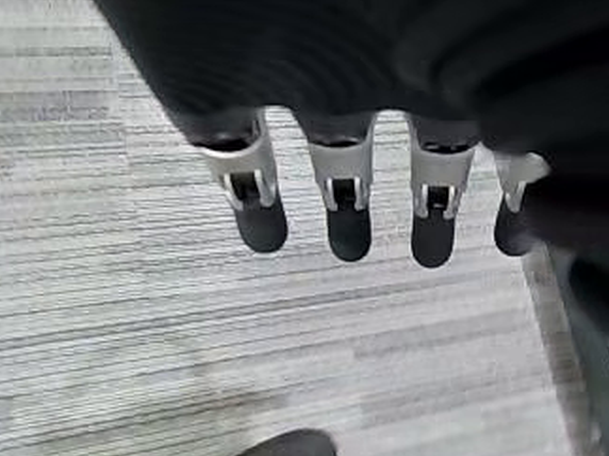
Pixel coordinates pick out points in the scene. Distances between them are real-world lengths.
[INFO] Euclidean distance pixel (153, 170) to pixel (61, 0): 208 mm
[INFO] pixel (453, 179) / pixel (115, 221) distance: 549 mm
[INFO] measured depth of pixel (153, 170): 668 mm
[INFO] closer to viewer pixel (115, 221) vs pixel (225, 21): Pixel (225, 21)
[INFO] pixel (453, 179) distance to camera: 140 mm
[INFO] depth reading for pixel (61, 0): 725 mm
[INFO] pixel (583, 247) depth (from camera): 64 mm
[INFO] pixel (583, 247) to pixel (225, 21) straight line: 54 mm
